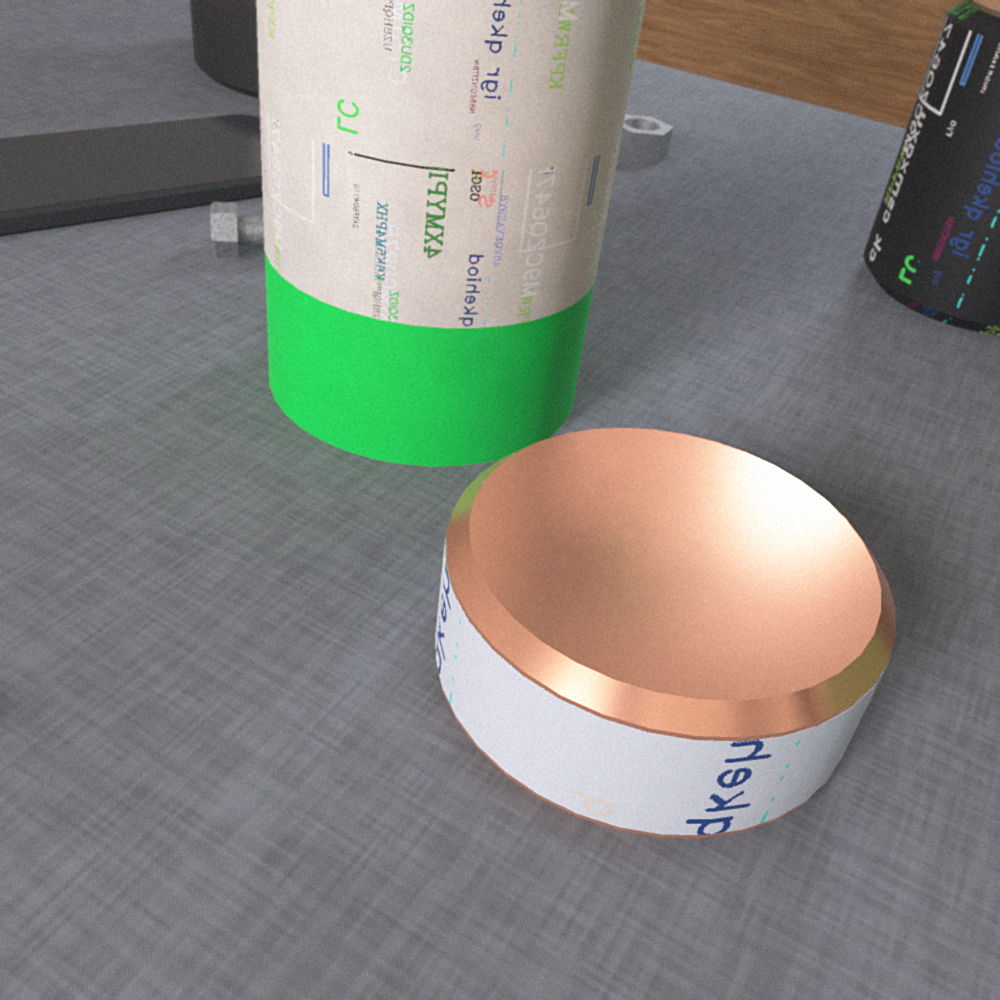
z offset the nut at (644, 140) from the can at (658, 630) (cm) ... 28.7
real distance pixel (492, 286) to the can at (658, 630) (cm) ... 9.8
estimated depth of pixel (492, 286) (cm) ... 23.3
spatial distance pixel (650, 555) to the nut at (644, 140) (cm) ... 32.4
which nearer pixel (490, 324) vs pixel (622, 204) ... pixel (490, 324)
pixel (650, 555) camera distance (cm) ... 18.7
